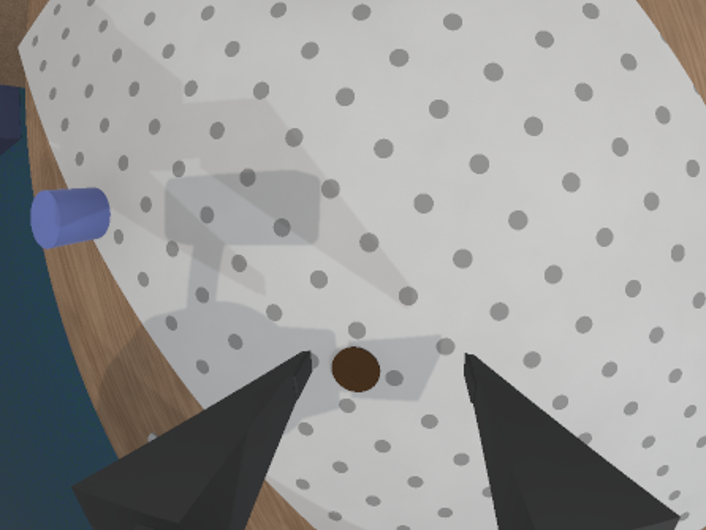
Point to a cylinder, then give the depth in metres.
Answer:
(68, 215), 0.187 metres

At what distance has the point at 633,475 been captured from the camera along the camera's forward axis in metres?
0.18

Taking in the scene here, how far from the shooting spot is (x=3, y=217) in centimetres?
139.0

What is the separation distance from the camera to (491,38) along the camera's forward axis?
159 millimetres

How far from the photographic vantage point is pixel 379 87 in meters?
0.17

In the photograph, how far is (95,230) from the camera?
212mm

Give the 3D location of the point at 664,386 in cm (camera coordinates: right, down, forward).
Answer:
(16.3, 6.8, 16.8)

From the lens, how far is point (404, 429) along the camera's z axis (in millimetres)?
203

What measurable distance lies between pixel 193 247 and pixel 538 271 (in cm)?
17.4

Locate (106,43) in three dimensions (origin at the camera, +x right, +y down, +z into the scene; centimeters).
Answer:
(-16.0, -13.5, 20.2)

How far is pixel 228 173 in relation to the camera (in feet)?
0.65

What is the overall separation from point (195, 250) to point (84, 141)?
11.2cm

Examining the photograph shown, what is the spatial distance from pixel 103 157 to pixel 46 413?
2.07 metres

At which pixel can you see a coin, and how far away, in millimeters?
(355, 369), 200 millimeters

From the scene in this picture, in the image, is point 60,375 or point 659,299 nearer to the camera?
point 659,299

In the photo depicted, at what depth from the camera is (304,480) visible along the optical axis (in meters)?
0.22

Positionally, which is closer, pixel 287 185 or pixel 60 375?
pixel 287 185

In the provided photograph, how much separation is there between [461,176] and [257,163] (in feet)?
0.32
